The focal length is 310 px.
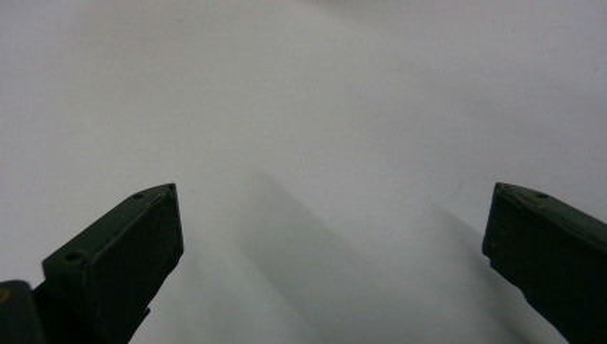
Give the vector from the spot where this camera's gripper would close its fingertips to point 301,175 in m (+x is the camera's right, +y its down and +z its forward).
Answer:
(-0.009, -0.005, 0.016)

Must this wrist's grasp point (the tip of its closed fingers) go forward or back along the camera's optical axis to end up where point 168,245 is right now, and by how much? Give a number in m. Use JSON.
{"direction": "back", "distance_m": 0.032}

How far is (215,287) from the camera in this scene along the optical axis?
0.372ft

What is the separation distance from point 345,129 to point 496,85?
0.068m

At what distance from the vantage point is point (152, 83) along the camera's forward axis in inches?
6.64

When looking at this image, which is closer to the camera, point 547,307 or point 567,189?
point 547,307

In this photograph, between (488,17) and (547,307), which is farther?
(488,17)

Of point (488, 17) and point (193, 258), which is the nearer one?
point (193, 258)

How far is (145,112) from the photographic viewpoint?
0.160 metres

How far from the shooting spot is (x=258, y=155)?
137mm

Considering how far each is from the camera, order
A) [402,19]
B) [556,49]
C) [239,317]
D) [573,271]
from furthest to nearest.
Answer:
[402,19], [556,49], [239,317], [573,271]

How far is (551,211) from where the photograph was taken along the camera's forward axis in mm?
66

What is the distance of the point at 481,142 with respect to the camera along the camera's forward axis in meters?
0.123

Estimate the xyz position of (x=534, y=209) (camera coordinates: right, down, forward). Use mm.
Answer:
(51, 8, 68)

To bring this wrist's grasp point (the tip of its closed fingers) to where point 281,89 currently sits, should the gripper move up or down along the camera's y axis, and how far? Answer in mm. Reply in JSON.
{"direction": "up", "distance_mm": 47}

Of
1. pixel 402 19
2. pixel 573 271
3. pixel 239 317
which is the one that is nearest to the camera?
pixel 573 271

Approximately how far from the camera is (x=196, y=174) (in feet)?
0.451

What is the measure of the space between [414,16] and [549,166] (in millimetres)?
97

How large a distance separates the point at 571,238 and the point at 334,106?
10.0 cm

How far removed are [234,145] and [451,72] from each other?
104mm

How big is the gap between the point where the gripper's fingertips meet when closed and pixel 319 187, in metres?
0.013

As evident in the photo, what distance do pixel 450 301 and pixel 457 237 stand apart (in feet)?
0.072

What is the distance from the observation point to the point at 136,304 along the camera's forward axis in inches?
2.64

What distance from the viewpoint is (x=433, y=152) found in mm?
124

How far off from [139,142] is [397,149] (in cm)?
12.1

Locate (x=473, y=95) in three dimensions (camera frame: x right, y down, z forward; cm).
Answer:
(7.3, -3.3, 13.3)

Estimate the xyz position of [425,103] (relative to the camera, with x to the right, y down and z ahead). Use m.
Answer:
(0.053, -0.029, 0.135)
